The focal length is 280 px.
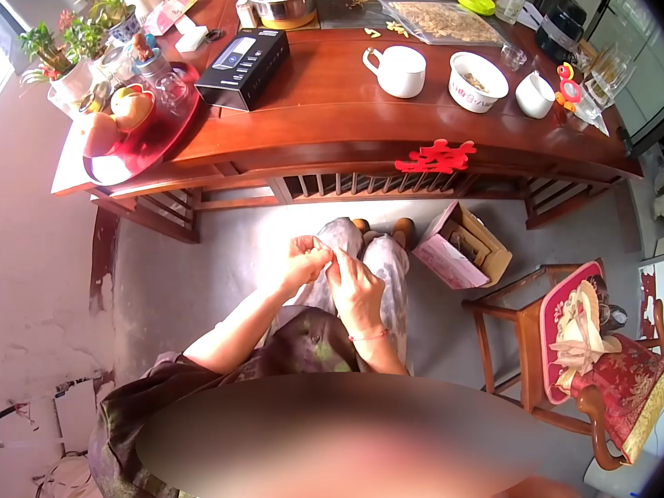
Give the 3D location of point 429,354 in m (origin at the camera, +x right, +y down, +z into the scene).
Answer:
(0.411, 0.424, 1.032)

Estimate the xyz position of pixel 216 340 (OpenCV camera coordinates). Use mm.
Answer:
(-165, 136, 366)

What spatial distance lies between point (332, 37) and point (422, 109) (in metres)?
0.260

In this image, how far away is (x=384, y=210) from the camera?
3.693ft

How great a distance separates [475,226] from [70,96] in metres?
1.317

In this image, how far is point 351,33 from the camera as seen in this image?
0.473 m

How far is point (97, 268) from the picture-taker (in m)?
0.946

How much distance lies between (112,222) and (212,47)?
1065mm

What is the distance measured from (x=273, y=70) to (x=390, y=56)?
0.218 metres

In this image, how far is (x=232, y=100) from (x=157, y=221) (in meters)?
0.595

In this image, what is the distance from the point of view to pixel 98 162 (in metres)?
0.481

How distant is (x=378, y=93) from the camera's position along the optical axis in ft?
1.485

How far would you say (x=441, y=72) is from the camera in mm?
438

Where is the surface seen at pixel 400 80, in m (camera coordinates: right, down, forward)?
(0.124, -0.278, 0.394)

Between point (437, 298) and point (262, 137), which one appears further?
point (437, 298)

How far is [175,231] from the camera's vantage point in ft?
3.051

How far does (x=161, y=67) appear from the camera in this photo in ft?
1.338

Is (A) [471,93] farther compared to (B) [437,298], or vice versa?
(B) [437,298]

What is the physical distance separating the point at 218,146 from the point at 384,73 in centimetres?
31.3

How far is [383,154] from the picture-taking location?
2.413 ft
